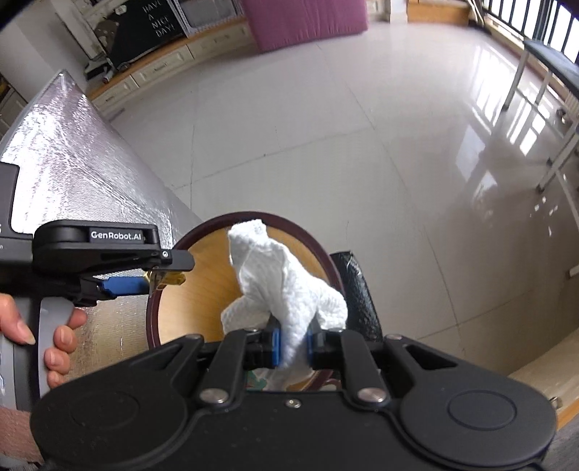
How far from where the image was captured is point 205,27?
4.088 ft

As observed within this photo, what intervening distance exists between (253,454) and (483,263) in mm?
923

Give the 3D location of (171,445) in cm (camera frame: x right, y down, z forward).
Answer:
(-2.5, 3.9, 4.0)

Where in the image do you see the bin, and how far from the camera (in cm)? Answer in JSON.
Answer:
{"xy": [154, 322], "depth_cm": 30.9}

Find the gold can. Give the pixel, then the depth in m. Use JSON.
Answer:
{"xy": [170, 279], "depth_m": 0.240}

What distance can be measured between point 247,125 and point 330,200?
57.1 cm

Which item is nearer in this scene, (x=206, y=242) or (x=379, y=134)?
(x=206, y=242)

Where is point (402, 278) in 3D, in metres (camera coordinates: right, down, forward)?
(0.322, 0.078, 0.771)

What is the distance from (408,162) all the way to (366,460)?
3.368ft

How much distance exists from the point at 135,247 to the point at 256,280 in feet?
0.308

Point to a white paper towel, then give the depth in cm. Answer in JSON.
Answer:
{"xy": [286, 286], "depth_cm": 11.3}

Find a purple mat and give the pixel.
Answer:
(304, 17)

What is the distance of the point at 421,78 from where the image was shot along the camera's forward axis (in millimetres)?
1072

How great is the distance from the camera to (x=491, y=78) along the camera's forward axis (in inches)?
40.08

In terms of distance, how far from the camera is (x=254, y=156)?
104.5 centimetres

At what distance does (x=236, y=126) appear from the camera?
1141mm

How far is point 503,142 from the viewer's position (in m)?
0.861

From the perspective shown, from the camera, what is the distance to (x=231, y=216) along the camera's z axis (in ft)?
1.083

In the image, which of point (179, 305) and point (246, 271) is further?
point (179, 305)

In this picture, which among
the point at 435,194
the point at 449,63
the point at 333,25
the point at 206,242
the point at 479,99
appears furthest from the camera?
the point at 333,25

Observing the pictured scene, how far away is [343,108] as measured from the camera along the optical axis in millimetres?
1061
